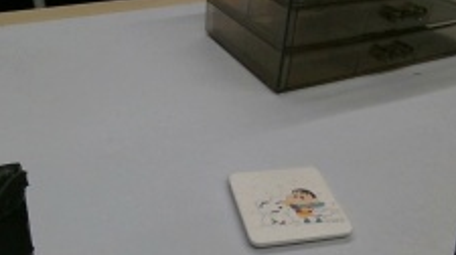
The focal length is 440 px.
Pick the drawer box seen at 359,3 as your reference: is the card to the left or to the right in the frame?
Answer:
Left.
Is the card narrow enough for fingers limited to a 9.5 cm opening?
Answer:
Yes.
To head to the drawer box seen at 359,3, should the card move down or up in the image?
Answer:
Up.
